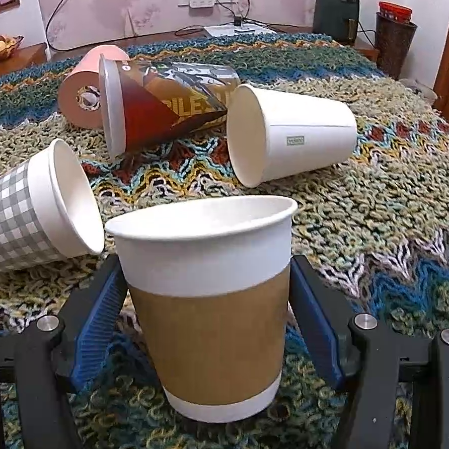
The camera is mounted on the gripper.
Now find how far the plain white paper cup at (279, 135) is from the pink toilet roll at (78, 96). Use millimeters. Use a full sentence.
The estimated distance from the plain white paper cup at (279, 135) to the pink toilet roll at (78, 96) is 197 millimeters.
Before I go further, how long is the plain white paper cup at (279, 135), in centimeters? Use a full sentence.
At its longest, the plain white paper cup at (279, 135) measures roughly 9.8 centimeters.
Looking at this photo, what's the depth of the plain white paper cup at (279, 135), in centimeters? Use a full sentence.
Seen from the camera, the plain white paper cup at (279, 135) lies at a depth of 18.4 centimeters.
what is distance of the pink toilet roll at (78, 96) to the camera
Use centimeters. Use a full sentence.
The pink toilet roll at (78, 96) sits 27.3 centimeters from the camera.
